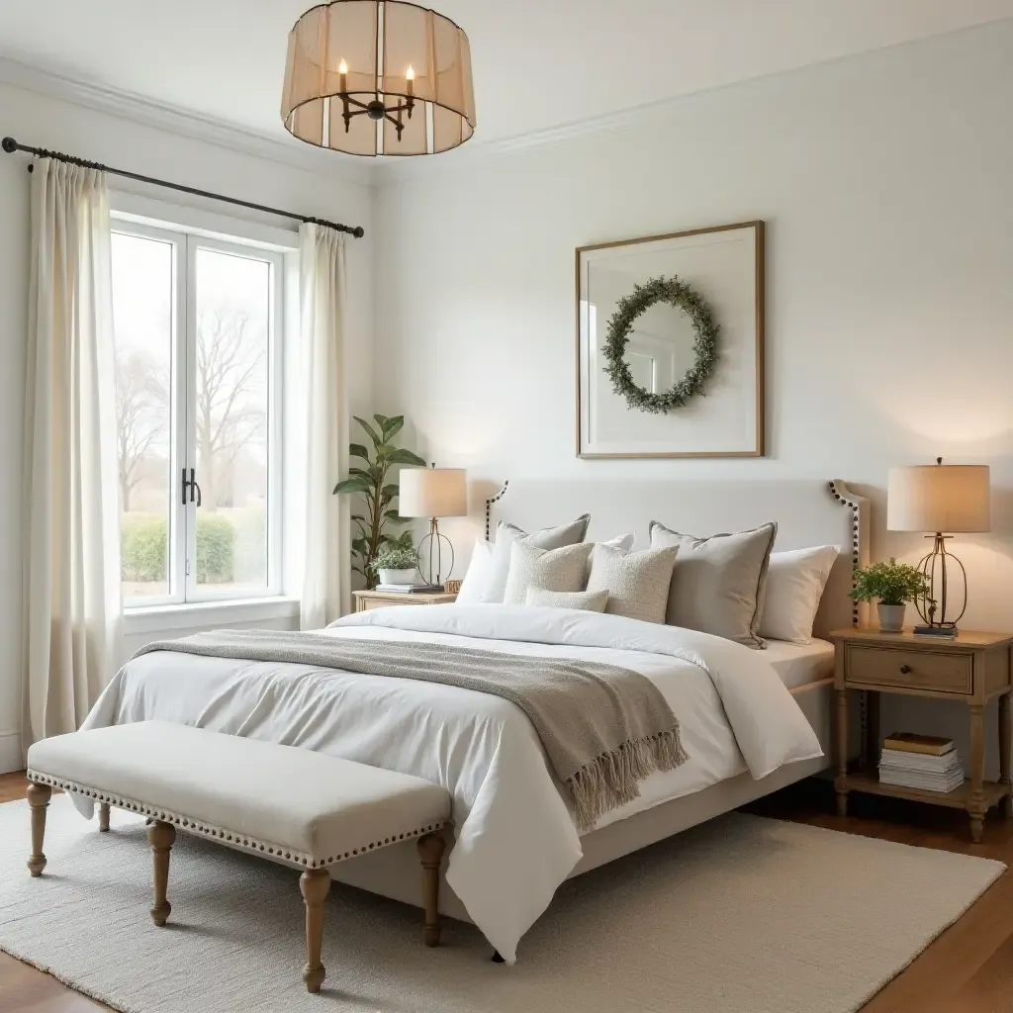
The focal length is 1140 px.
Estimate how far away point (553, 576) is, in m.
4.676
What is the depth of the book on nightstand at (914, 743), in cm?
416.8
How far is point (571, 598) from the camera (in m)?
4.393
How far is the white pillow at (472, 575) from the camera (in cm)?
518.8
